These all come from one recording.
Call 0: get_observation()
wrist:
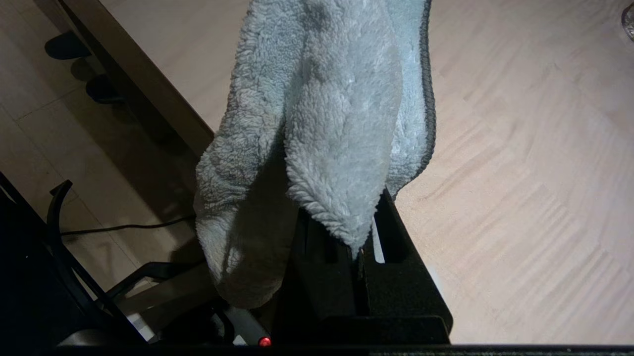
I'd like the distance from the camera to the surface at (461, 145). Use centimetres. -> 25.6
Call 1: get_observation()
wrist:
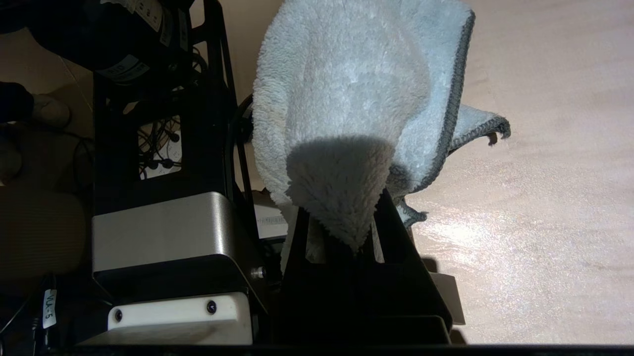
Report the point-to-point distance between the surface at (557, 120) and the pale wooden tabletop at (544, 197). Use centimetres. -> 5.1
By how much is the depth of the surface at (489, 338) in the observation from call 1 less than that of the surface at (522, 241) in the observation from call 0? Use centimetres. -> 5.5
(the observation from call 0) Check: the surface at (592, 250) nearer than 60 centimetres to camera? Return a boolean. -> True
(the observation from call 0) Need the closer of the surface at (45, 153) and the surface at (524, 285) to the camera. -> surface at (524, 285)
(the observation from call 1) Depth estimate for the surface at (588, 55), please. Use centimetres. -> 20.5
